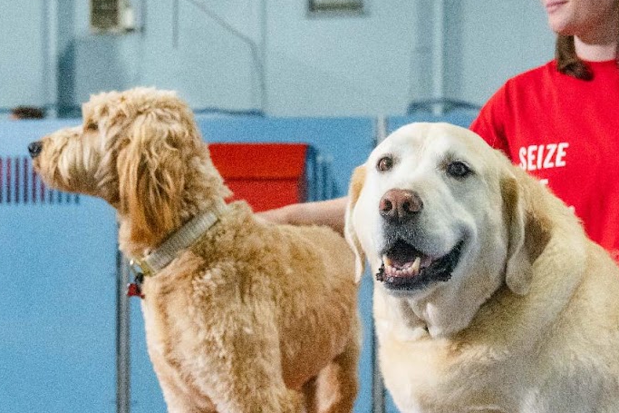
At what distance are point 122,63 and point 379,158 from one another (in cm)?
965

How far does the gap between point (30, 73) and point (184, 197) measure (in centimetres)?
896

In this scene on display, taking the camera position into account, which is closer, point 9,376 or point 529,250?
point 529,250

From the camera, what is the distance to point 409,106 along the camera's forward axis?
34.9ft

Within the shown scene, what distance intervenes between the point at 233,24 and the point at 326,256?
8536 millimetres

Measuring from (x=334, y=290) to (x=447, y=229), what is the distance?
1133 millimetres

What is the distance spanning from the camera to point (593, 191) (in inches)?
76.5

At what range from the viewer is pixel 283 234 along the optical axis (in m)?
2.45

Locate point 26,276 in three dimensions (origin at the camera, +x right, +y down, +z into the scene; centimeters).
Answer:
(-146, 36, 585)

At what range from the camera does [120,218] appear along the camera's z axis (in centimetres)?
231

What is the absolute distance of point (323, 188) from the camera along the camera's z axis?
5617 mm

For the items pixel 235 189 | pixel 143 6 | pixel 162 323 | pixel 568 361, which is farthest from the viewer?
pixel 143 6

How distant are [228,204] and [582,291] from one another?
43.2 inches

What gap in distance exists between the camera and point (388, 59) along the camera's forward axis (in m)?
10.8

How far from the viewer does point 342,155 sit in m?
5.60

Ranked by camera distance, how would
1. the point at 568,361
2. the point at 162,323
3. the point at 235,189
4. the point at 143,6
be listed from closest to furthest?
1. the point at 568,361
2. the point at 162,323
3. the point at 235,189
4. the point at 143,6

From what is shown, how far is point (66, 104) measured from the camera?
10880mm

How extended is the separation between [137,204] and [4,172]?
381cm

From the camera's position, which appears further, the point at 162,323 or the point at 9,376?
the point at 9,376

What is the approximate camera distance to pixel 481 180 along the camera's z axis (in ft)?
4.66

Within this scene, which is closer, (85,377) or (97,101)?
(97,101)

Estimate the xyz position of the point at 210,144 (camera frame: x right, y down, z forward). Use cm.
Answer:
(-47, -29, 549)

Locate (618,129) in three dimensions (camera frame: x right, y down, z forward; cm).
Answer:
(49, -12, 193)
